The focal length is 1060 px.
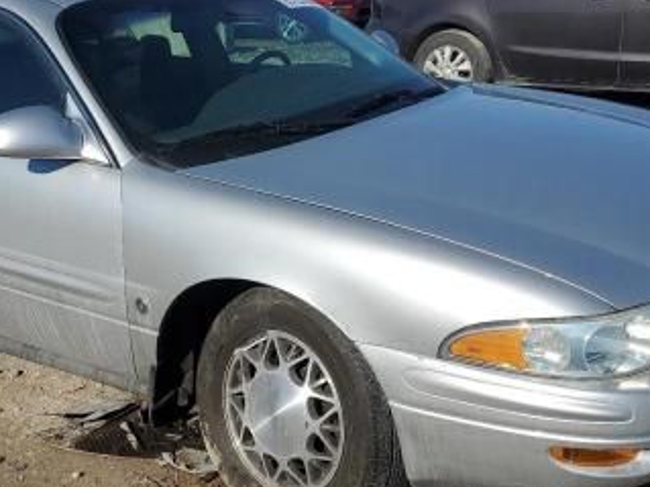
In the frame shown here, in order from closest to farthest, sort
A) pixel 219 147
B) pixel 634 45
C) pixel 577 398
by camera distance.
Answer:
pixel 577 398 → pixel 219 147 → pixel 634 45

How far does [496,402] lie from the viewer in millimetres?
2676

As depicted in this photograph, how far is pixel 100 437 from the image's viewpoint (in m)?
3.67

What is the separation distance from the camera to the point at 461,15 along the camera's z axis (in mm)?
8986

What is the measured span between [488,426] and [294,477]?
2.20 feet

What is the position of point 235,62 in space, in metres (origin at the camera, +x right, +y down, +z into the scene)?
(-0.32, -0.65, 3.82)

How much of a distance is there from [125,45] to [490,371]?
1762 mm

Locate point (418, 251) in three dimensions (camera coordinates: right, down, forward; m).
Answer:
(0.24, 0.02, 2.76)

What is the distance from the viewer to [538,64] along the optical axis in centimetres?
876

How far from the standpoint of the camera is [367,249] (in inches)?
110

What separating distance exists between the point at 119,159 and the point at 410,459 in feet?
4.18

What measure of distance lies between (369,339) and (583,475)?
0.63 metres

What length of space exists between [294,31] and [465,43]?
5.10 meters

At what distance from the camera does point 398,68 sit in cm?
432

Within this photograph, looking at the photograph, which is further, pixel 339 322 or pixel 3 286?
pixel 3 286

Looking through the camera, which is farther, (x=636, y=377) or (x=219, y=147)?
(x=219, y=147)

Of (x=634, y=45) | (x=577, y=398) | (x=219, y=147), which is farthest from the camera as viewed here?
(x=634, y=45)

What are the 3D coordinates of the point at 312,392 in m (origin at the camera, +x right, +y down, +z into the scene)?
(-0.04, 0.42, 2.99)

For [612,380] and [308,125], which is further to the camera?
[308,125]

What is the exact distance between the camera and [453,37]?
9.08 m

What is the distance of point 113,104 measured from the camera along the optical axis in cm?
341

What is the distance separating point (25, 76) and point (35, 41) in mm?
123

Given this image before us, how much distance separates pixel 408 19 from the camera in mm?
9272
